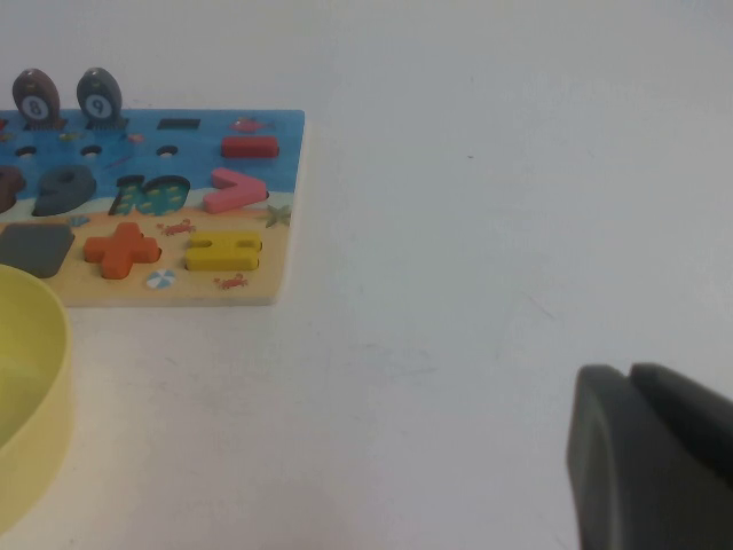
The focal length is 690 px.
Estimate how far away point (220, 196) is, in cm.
38.3
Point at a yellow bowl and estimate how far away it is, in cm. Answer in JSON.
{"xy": [34, 323], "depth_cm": 29.1}
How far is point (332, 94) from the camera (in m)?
0.49
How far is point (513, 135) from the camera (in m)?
0.44
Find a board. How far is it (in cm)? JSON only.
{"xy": [151, 163], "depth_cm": 42.0}
